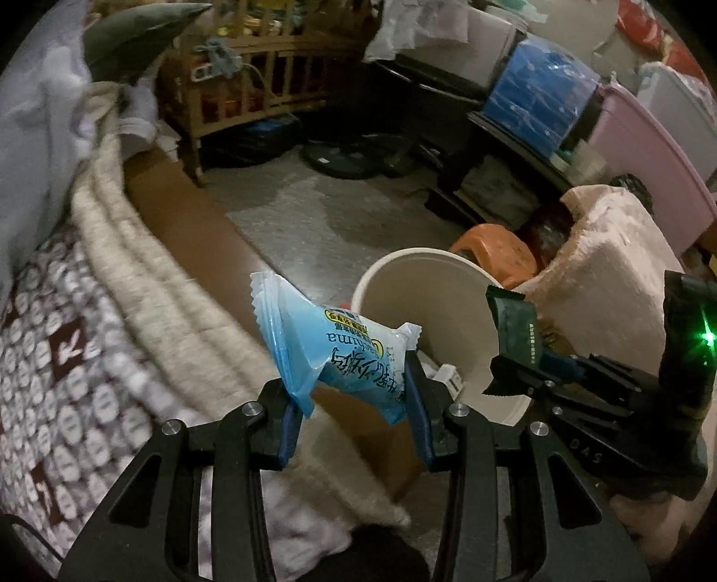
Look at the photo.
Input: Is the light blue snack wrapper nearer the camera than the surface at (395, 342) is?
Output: Yes
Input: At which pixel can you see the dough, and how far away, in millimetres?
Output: I don't see any dough in this image.
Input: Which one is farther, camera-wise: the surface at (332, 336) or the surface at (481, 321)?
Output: The farther one is the surface at (481, 321).
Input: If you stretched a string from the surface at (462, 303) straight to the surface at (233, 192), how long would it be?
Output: 852 millimetres or so.
